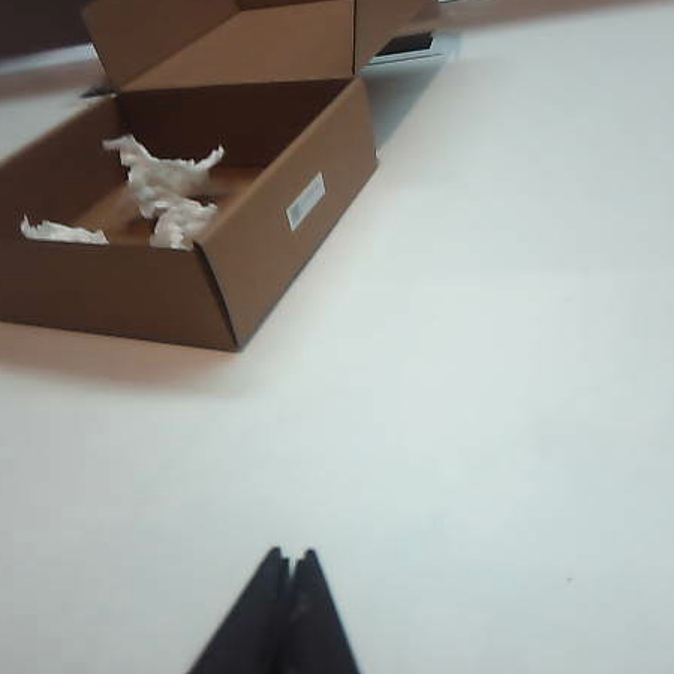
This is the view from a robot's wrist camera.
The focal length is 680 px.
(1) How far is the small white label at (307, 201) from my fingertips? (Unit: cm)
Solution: 28.9 cm
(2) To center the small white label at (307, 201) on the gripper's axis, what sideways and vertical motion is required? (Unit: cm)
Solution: left: 2.4 cm / down: 5.9 cm
